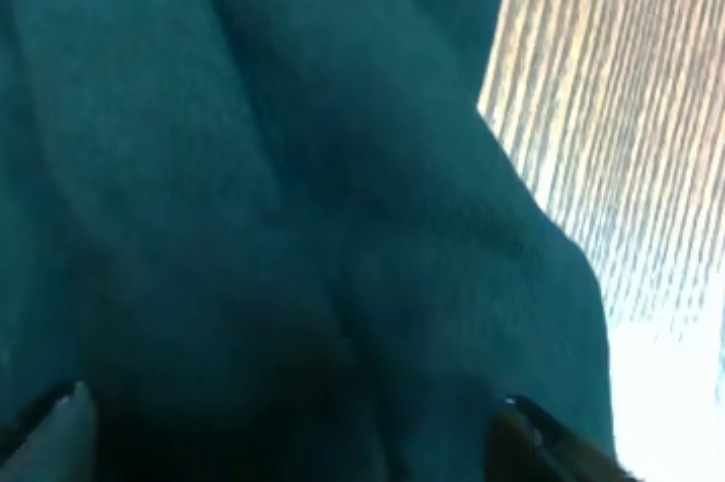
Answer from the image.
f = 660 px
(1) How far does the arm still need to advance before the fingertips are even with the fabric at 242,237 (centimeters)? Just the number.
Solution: 3.2
